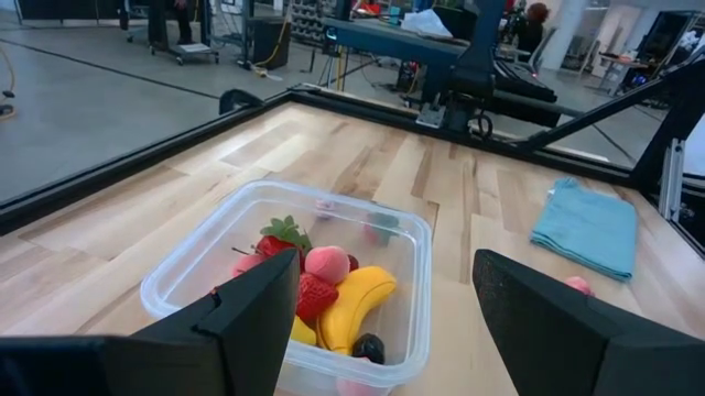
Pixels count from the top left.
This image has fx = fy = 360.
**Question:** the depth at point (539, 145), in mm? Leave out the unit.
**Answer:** 735

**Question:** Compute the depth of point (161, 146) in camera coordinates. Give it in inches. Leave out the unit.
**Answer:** 20.9

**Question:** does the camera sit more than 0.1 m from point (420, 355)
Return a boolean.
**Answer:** True

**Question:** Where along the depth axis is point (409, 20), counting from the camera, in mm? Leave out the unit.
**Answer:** 1200

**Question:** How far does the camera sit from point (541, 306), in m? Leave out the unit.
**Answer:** 0.074

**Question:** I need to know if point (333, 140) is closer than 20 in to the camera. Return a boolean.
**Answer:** False

